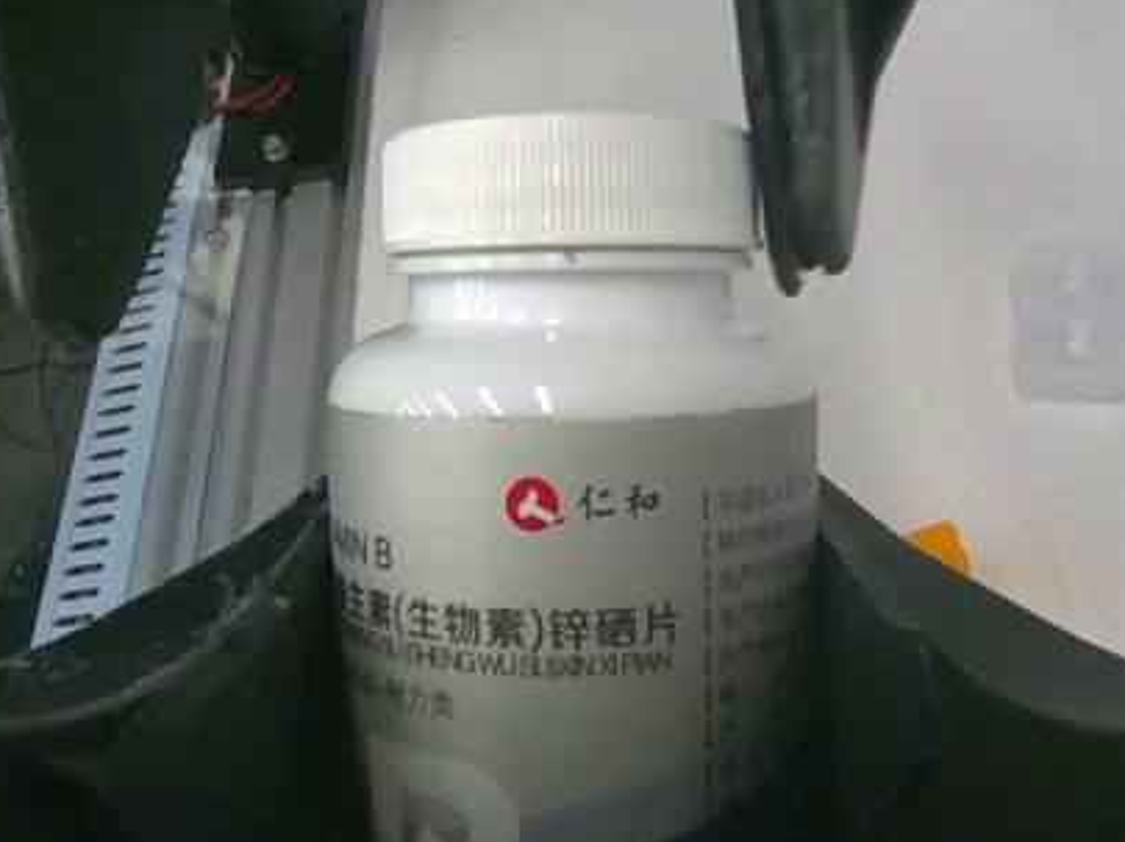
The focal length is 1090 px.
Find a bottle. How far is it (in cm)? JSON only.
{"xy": [570, 454], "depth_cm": 8.9}
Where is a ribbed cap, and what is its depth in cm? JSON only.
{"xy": [576, 176], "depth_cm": 9.4}
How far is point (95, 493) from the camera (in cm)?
46.2
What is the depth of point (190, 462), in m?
0.46
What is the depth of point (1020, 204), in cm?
45.0
